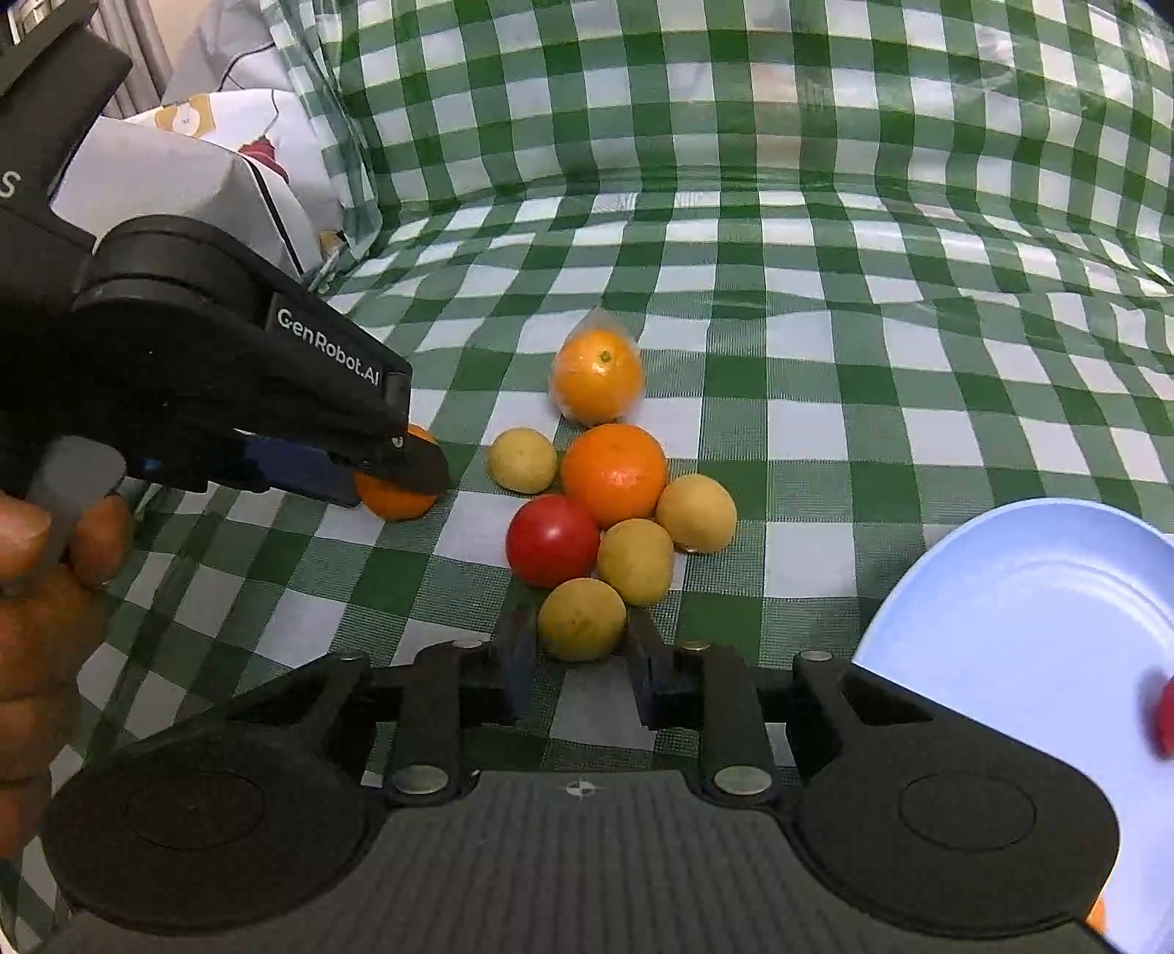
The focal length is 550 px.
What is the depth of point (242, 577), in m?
0.21
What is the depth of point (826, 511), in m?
0.19
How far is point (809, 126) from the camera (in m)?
0.31
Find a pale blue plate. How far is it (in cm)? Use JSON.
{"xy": [1028, 624], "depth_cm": 13.4}
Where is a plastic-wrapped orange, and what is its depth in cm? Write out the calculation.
Location: (597, 373)
Endpoints: (567, 418), (629, 333)
Apparent size = sqrt((629 - 567)**2 + (418 - 333)**2) = 105 px
Physical size ~ 4.3 cm
Depth = focal length * physical size / apparent size = 550 * 4.3 / 105 = 22.5 cm
